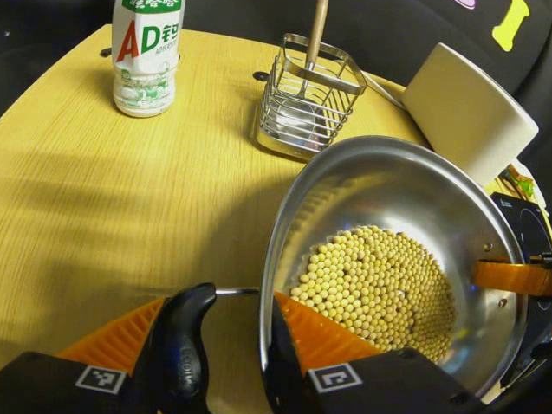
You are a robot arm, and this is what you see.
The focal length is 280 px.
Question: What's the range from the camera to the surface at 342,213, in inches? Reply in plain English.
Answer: The surface at 342,213 appears at a camera distance of 9.0 inches.

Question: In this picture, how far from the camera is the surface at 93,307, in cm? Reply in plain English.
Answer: From where the picture was taken, the surface at 93,307 is about 13.2 centimeters away.

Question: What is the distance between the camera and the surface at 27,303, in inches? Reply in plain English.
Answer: In this image, the depth of the surface at 27,303 is roughly 4.4 inches.

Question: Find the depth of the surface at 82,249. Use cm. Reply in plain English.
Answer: The distance from the camera to the surface at 82,249 is 14.8 centimeters.

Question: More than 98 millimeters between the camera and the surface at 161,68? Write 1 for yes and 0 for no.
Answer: 1

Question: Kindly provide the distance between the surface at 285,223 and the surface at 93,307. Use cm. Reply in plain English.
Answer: A string stretched from the surface at 285,223 to the surface at 93,307 would measure 12.7 centimeters.

